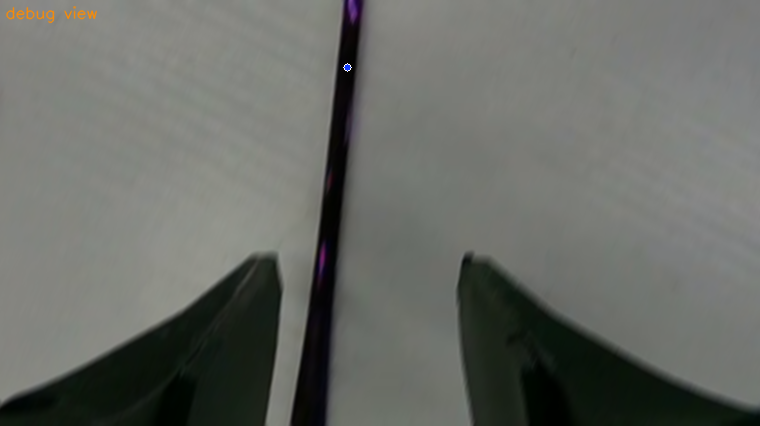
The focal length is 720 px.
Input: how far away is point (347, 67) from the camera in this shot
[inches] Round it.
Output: around 6 inches
